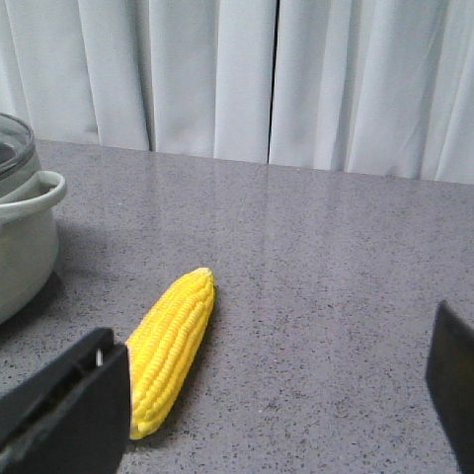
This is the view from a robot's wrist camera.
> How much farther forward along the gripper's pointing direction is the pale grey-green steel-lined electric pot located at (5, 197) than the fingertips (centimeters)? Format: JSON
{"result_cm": 24.8}
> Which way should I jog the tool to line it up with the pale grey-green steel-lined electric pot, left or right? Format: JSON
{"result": "left"}
